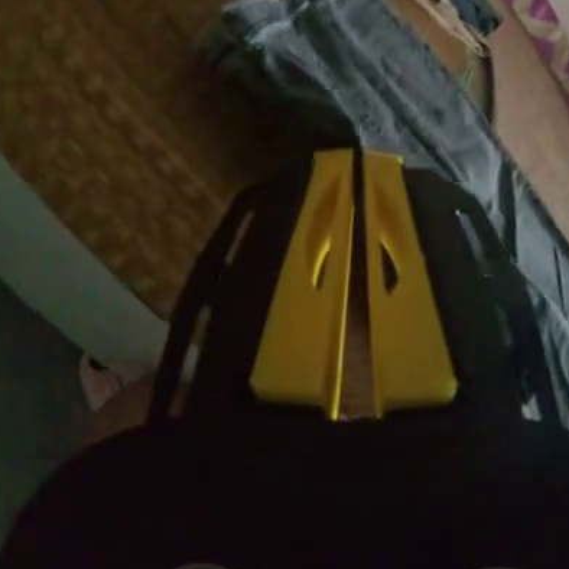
Looking at the surface at (234,117) and the surface at (419,137), the camera sits closer to the surface at (234,117).
The distance from the camera to the surface at (33,130) comes out to 16.3 centimetres.
The surface at (480,174) lies at a distance from the surface at (33,130) of about 48.5 centimetres.
As for the surface at (168,204) and the surface at (480,174), the farther away is the surface at (480,174).
Of the surface at (306,15) and the surface at (139,159), the more remote from the camera is the surface at (306,15).
Going straight from the surface at (419,137) to the surface at (234,117) covers 21.5 centimetres.
The distance from the surface at (306,15) to the surface at (168,204) is 21.4 centimetres.
